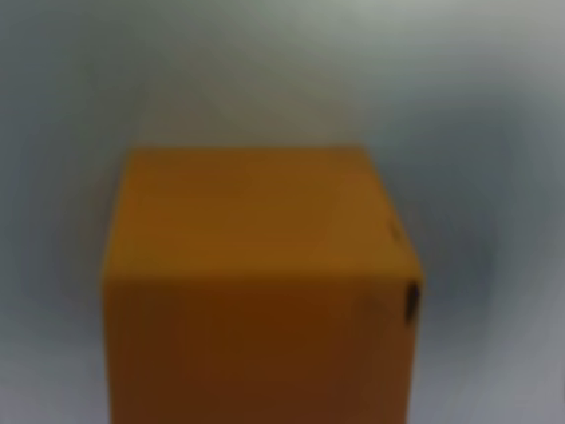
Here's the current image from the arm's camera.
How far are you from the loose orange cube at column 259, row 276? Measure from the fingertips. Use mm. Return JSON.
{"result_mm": 16}
